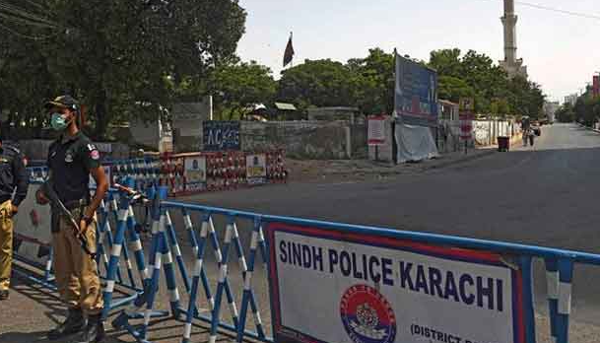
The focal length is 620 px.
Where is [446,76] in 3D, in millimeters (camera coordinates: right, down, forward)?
(17306, -11217, 73679)

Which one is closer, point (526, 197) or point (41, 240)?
point (41, 240)

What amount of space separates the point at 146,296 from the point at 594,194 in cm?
1246

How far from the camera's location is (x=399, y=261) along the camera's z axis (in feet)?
10.6

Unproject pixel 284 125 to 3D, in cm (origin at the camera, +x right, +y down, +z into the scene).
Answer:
(-83, -239, 3232)

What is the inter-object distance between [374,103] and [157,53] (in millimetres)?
42869

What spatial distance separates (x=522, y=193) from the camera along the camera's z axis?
610 inches

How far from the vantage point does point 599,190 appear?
1545cm

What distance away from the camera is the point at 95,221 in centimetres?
532

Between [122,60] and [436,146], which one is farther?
[436,146]

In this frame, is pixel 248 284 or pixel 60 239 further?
pixel 60 239

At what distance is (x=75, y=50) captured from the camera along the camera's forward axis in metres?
24.3

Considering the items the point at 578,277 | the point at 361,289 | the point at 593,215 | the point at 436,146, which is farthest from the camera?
the point at 436,146

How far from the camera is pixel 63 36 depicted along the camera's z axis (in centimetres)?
2428

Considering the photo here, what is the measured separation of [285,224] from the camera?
3.90 metres

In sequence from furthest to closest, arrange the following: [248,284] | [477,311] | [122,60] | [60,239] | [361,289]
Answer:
1. [122,60]
2. [60,239]
3. [248,284]
4. [361,289]
5. [477,311]

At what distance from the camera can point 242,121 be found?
33.3 m

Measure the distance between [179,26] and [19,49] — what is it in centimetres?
821

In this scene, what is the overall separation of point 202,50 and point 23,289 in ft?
70.8

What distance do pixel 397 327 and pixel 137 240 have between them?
117 inches

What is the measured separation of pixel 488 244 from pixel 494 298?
0.79ft

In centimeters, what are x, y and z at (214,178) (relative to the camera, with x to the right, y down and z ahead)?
(-266, 23, 1912)

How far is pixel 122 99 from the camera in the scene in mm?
29450
